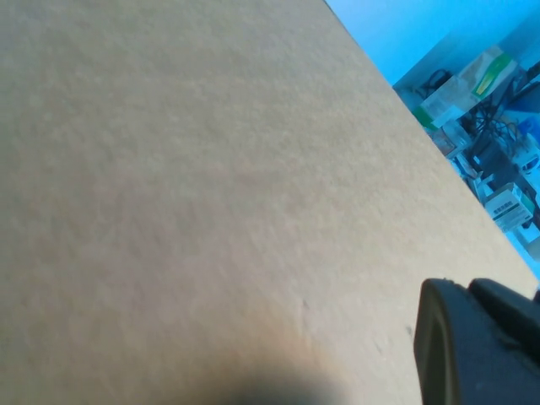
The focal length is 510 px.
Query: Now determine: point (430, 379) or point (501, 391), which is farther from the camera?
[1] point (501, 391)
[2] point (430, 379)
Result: 2
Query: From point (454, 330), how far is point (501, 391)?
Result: 1.8 centimetres.
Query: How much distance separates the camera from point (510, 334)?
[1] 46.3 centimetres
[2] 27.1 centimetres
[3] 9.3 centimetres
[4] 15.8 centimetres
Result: 3
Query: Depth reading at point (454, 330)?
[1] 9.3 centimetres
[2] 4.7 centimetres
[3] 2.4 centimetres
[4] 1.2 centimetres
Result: 1
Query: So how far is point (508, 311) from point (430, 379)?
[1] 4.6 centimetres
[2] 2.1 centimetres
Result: 2
